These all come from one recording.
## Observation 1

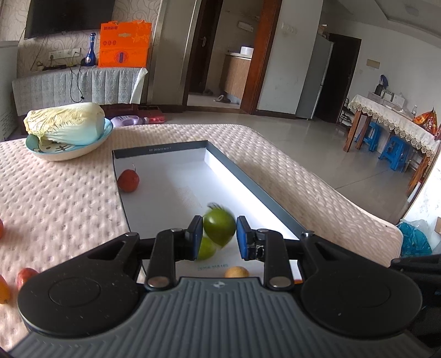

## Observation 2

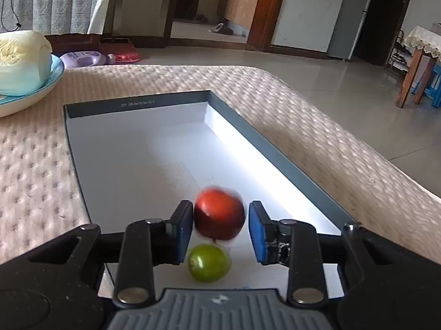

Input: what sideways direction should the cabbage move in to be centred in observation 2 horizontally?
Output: right
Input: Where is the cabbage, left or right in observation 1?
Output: left
